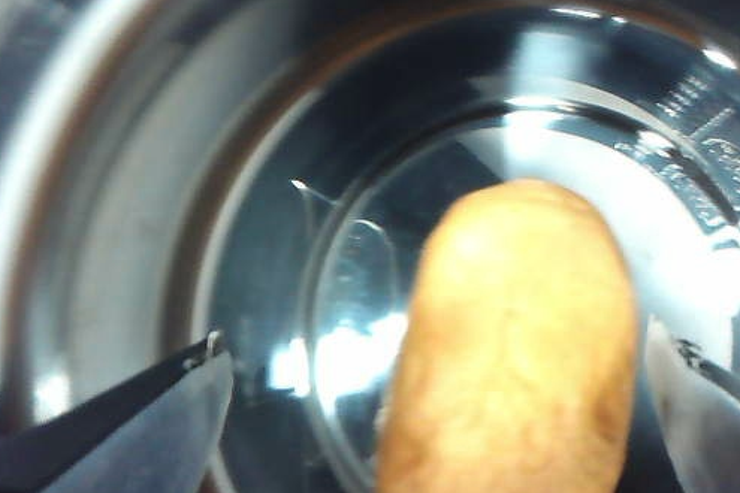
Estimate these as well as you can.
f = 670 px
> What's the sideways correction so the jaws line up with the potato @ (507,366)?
Maybe 0.5 inches to the right.
